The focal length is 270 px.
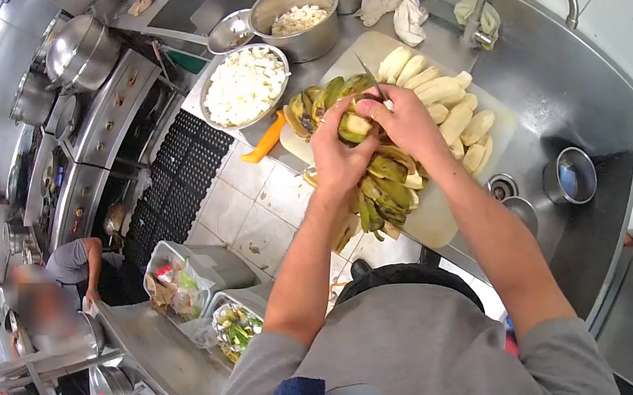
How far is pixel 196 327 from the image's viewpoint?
0.91 m

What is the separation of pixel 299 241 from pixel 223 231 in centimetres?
120.9

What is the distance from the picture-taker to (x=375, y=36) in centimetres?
51.1

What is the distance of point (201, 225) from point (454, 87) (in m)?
1.48

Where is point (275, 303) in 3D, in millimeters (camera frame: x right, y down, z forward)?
(-59, 148, 361)

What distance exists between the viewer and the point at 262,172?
1469 mm

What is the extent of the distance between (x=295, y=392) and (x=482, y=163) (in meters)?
0.45

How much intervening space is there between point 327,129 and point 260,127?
27.6 centimetres

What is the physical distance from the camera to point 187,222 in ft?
5.02

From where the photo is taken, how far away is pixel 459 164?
0.30 metres

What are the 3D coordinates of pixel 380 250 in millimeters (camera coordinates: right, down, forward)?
(300, 249, 1253)

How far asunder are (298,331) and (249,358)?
0.268 feet

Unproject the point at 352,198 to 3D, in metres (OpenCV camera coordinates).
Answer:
(0.062, 0.002, 0.468)

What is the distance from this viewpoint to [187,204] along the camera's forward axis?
1.55 meters

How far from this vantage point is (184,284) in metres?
0.99

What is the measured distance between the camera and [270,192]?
1.43 metres

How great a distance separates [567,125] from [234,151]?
153.9 cm

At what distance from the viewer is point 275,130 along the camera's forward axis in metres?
0.55
